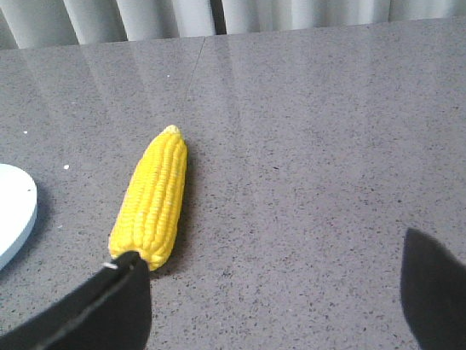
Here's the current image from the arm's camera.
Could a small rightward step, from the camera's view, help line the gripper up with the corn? no
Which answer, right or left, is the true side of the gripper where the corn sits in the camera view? left
